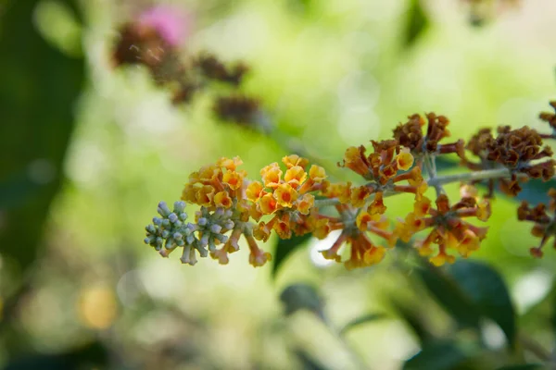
width (the grey-green bud cluster at (187, 231)) (cm): 2.1
the orange flower at (445, 228) grasp width (cm): 2.3
camera range to the grey-green bud cluster at (187, 231) (cm): 23.1
